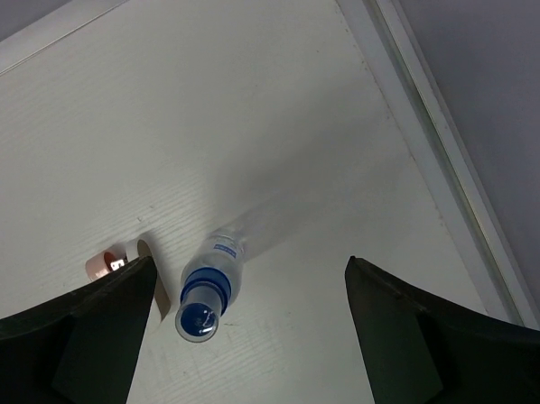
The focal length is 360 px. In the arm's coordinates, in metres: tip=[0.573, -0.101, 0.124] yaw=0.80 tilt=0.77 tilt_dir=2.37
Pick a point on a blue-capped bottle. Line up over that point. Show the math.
Blue-capped bottle: at (211, 275)
Where the gripper would land: (249, 230)
Gap right in the image: about -0.017 m
Gap up in the image: about -0.008 m
Image right, in the arm's axes = (cos(yaw), sin(yaw)) = (cos(0.80), sin(0.80)) = (0.697, 0.717)
Image up, in the arm's axes = (-sin(yaw), cos(yaw)) = (-0.717, 0.697)
Move = gap right * image right + gap up * image up = -0.017 * (0.697, 0.717) + (-0.008) * (-0.717, 0.697) = (-0.006, -0.018) m
Target = tip + move = (0.573, -0.101) + (-0.006, -0.018) = (0.567, -0.119) m
Length of the move = sqrt((-0.006)^2 + (-0.018)^2) = 0.019 m
Lined up already (within 0.02 m)? 0.019 < 0.02, so yes
